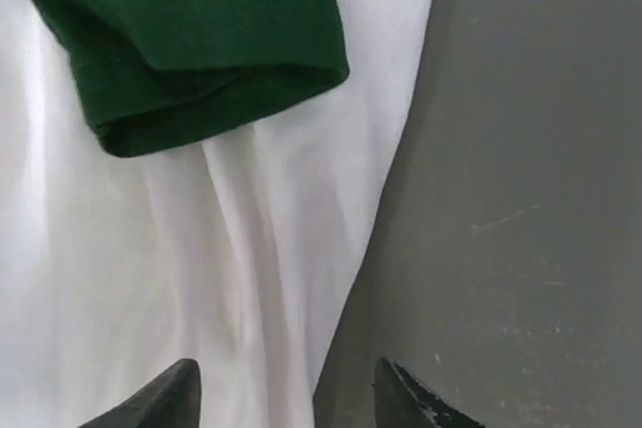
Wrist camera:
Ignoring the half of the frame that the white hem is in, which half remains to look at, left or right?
Right.
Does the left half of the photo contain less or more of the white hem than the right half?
More.
